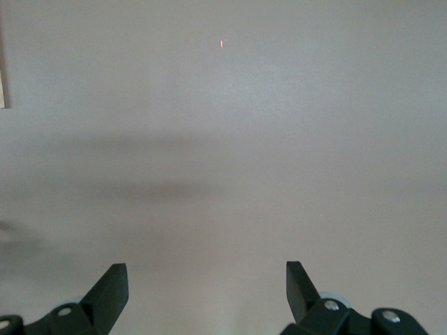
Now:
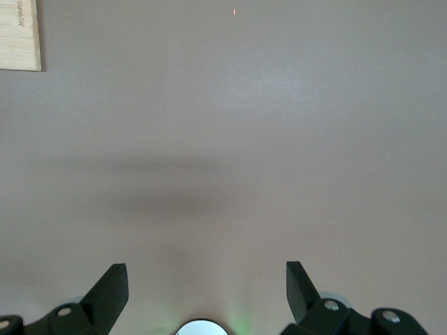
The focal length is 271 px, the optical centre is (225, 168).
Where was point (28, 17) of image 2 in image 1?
out of view
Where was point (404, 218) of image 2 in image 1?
[398, 253]
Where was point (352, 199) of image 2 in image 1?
[346, 236]
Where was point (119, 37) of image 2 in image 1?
[93, 70]
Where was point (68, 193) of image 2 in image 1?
[41, 239]
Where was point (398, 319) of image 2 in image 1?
on the gripper
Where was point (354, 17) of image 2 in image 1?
[348, 50]
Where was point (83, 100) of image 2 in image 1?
[55, 140]
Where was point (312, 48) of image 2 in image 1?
[305, 82]
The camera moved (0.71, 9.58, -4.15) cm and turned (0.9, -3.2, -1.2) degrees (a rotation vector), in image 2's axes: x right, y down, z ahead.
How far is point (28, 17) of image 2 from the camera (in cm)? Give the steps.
In image 1: out of view, so can't triangulate
Depth ≈ 56.3 cm
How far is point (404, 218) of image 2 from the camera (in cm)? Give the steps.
In image 1: (398, 253)
Lens distortion: small
With the camera's turn undone = (398, 253) rotated by (-0.9, 3.2, 1.2) degrees = (419, 265)
Disparity in y = 265 - 218 = 47 px
Pixels from centre = 265 - 168 = 97 px
Depth = (focal length * move down - pixels from centre * move ahead) / disparity = (271 * 9.58 - 97 * (-4.15)) / 47 = (2596.18 - (-402.55)) / 47 = 2998.73 / 47 = 63.8 cm
